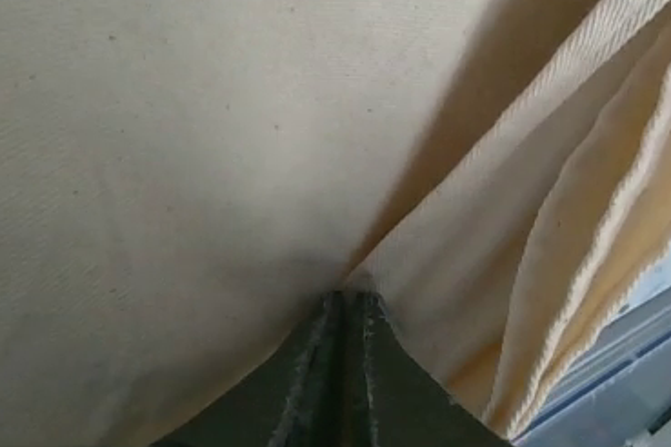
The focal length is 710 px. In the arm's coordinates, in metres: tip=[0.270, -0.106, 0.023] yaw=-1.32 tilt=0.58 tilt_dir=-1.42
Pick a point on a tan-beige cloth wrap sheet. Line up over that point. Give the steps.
Tan-beige cloth wrap sheet: pixel (182, 31)
Where the gripper would land: (335, 276)
Offset right in the image ≈ -0.017 m
Offset up in the image ≈ 0.068 m
Image right, in the arm's axes = (cos(yaw), sin(yaw)) = (cos(-1.32), sin(-1.32)) = (0.248, -0.969)
Image up, in the arm's axes = (-sin(yaw), cos(yaw)) = (0.969, 0.248)
Move = offset right * image right + offset up * image up = -0.017 * (0.248, -0.969) + 0.068 * (0.969, 0.248) = (0.062, 0.033) m
Target = tip + move = (0.270, -0.106) + (0.062, 0.033) = (0.332, -0.073) m
Length of the move = sqrt(0.062^2 + 0.033^2) = 0.070 m
Lined up to begin with (within 0.02 m)? 0.070 >= 0.02, so no
